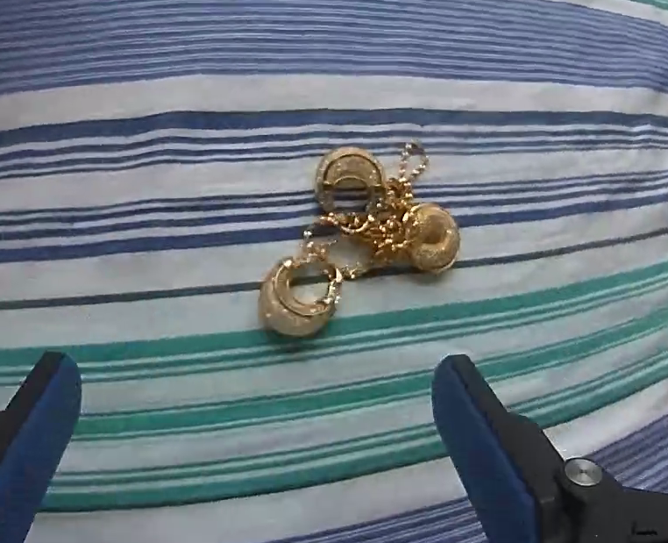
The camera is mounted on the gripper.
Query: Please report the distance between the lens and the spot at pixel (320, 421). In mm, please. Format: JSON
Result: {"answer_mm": 154}
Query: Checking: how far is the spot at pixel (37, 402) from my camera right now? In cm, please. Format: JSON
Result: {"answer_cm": 8.5}
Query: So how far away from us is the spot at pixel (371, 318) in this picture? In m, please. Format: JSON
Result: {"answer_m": 0.165}
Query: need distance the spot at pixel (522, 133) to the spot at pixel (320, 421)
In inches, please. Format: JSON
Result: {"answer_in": 5.3}
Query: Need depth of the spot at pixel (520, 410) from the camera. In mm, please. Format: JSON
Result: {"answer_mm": 172}
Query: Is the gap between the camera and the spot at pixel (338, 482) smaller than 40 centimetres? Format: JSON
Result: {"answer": true}
